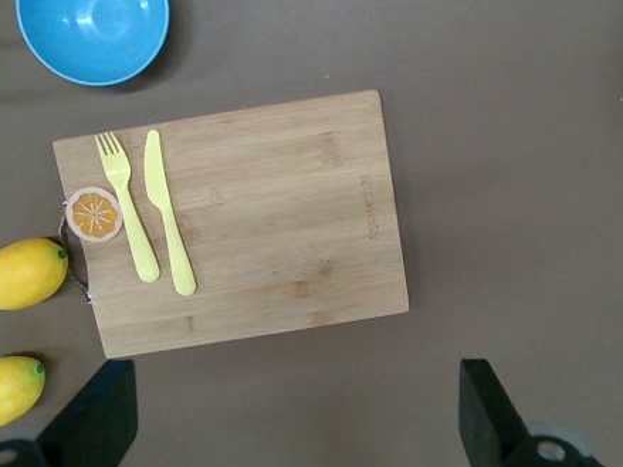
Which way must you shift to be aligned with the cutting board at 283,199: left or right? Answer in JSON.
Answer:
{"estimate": "left"}
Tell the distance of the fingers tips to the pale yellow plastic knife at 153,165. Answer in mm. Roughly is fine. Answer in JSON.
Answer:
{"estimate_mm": 424}
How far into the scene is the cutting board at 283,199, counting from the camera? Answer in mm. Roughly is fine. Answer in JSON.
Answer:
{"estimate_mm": 560}
